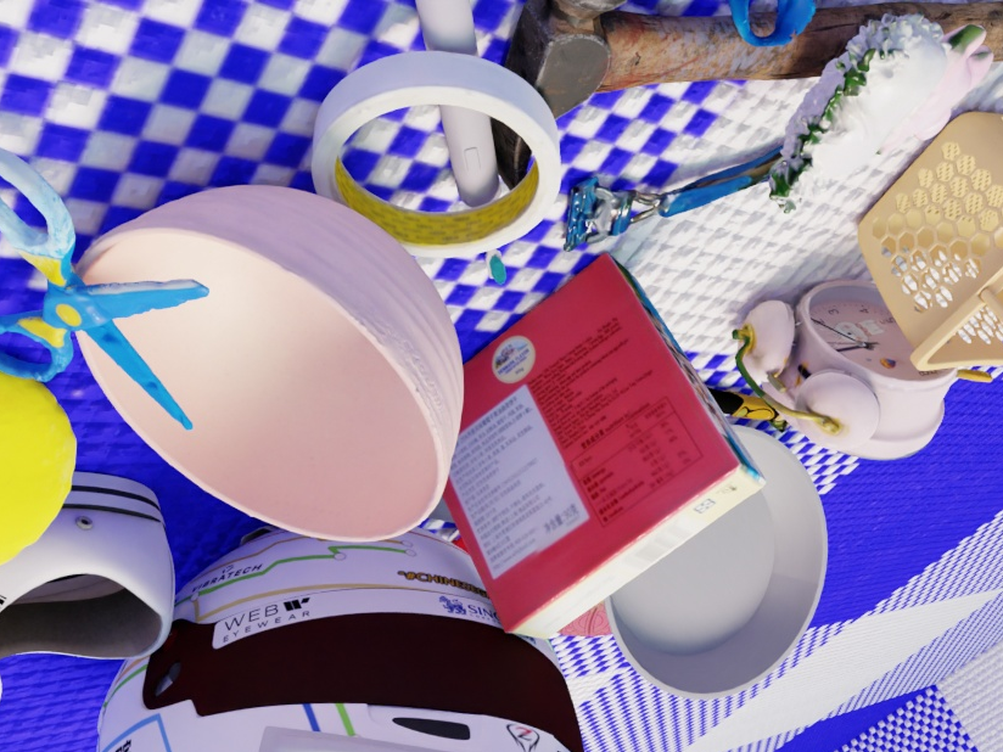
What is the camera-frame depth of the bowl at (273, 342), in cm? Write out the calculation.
Opposite edges: (85, 363), (462, 363)
Real size across the view ≈ 14.5 cm
Apparent size = 462 − 85 = 377 px
Focal length ≈ 1120 px
Depth = focal length × real size ÷ apparent size = 1120 × 14.5 ÷ 377 = 43.1 cm
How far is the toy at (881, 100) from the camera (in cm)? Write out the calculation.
Opposite edges: (943, 31), (783, 210)
Real size across the view ≈ 10.5 cm
Apparent size = √((943 − 783)² + (210 − 31)²) = 240 px
Depth = focal length × real size ÷ apparent size = 1120 × 10.5 ÷ 240 = 49.0 cm
